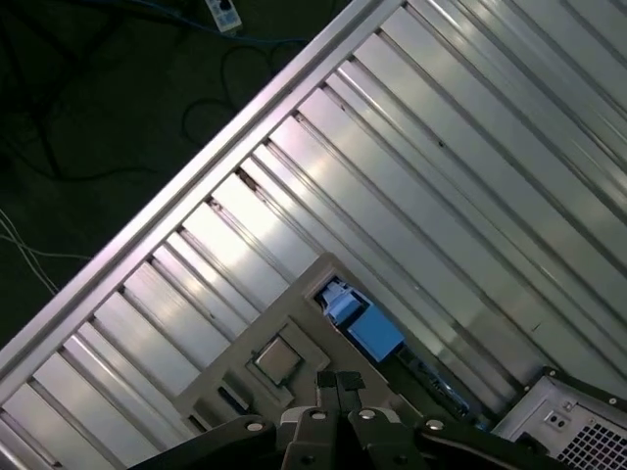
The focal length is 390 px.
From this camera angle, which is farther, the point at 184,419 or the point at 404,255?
the point at 404,255

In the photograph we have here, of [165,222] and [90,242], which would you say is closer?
[165,222]

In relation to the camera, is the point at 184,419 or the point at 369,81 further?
the point at 369,81

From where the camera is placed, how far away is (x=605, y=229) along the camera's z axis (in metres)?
0.391

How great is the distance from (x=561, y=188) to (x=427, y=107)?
160 millimetres

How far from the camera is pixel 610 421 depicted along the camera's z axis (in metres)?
0.302

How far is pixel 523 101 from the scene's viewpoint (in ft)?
1.294

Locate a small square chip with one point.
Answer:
[276,358]

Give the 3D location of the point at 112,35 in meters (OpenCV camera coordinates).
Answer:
(-0.621, -0.636, 1.200)

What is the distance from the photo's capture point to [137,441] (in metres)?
0.366

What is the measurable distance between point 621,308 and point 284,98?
1.314 feet

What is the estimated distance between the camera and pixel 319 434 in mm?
101

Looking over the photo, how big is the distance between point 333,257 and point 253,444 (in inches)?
10.95

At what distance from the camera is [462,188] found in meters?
0.389

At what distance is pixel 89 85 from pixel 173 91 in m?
0.259

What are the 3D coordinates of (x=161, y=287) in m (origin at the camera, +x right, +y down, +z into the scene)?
(-0.145, 0.046, 0.374)

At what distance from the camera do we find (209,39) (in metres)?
1.216

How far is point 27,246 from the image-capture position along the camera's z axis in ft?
3.857
